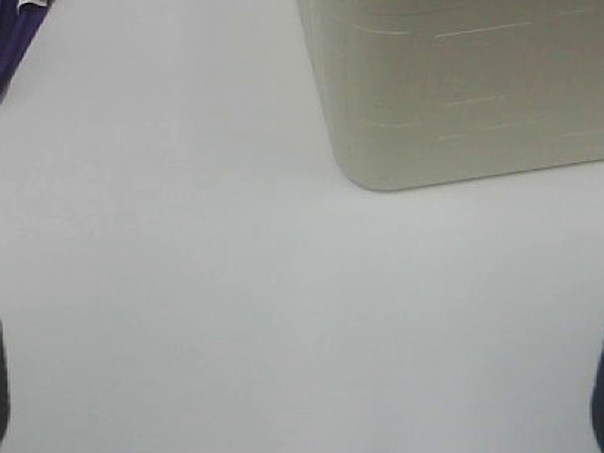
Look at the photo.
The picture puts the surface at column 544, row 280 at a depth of 41.6 centimetres.
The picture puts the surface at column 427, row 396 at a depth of 37.9 centimetres.
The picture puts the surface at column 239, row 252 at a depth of 43.2 centimetres.
